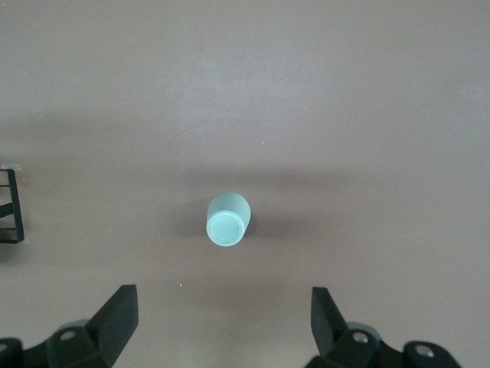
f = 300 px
How much reach is still needed along the approach axis to get level with the mint green cup? No need to be exact.
275 millimetres from the fingertips.
